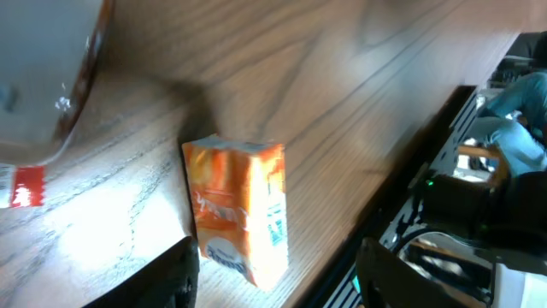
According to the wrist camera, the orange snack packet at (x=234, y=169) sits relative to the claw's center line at 1.0 cm up.
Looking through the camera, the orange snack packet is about 12.6 cm away.
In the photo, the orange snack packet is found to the left of the gripper.
